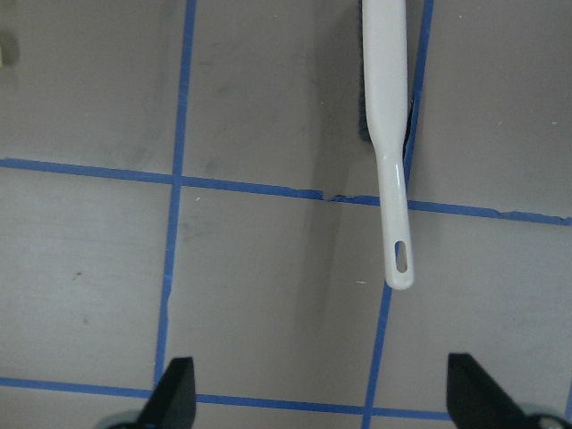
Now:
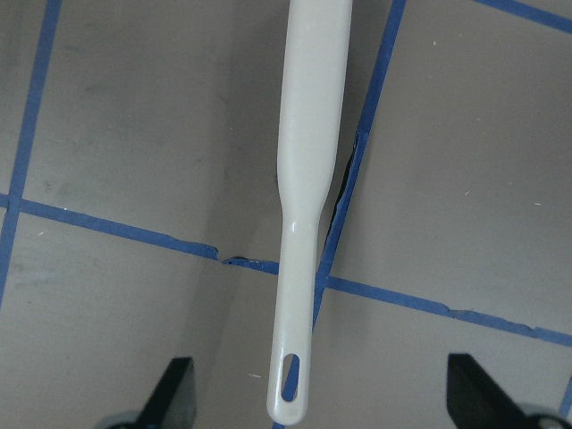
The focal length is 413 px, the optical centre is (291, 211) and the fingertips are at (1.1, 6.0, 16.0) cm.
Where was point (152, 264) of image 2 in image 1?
[278, 210]
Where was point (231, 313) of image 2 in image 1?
[338, 237]
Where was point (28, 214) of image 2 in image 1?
[187, 186]
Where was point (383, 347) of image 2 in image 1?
[453, 247]
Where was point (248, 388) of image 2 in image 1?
[356, 292]
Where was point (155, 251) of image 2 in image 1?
[279, 200]
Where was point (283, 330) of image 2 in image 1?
[390, 227]
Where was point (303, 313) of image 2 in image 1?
[402, 214]
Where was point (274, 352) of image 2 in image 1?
[387, 242]
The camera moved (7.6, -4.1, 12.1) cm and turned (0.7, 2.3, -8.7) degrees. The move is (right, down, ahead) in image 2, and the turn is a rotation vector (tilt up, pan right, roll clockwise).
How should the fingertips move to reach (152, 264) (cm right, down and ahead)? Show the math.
In image 1: (278, 210)
Lens distortion: small
With the camera's turn undone = (278, 210) rotated by (-0.7, -2.3, 8.7) degrees = (261, 212)
Shift in x = 261 − 152 = 109 px
Pixels from centre = 261 − 291 = -30 px
Depth = (focal length × move right − pixels from centre × move ahead) / shift = (413 × 7.6 − (-30) × 12.1) / 109 = (3138.8 − (-363)) / 109 = 3501.8 / 109 = 32.1 cm
Right of the camera = (x − centre x) × depth / focal length = (152 − 291) × 32.1 / 413 = -10.8 cm
Down from the camera = (y − centre y) × depth / focal length = (264 − 211) × 32.1 / 413 = 4.1 cm
Offset = (right, down, depth) − fingertips = (-10.8, 4.1, 32.1) − (1.1, 6.0, 16.0) = (-11.9, -1.9, 16.1) cm
Between the fingers? no
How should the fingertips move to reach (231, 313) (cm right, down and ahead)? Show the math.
In image 1: (338, 237)
Lens distortion: small
With the camera's turn undone = (338, 237) rotated by (-0.7, -2.3, 8.7) degrees = (317, 247)
Shift in x = 317 − 231 = 86 px
Pixels from centre = 317 − 291 = 26 px
Depth = (focal length × move right − pixels from centre × move ahead) / shift = (413 × 7.6 − 26 × 12.1) / 86 = (3138.8 − 314.6) / 86 = 2824.2 / 86 = 32.8 cm
Right of the camera = (x − centre x) × depth / focal length = (231 − 291) × 32.8 / 413 = -4.8 cm
Down from the camera = (y − centre y) × depth / focal length = (313 − 211) × 32.8 / 413 = 8.1 cm
Offset = (right, down, depth) − fingertips = (-4.8, 8.1, 32.8) − (1.1, 6.0, 16.0) = (-5.9, 2.1, 16.8) cm
Between the fingers? no
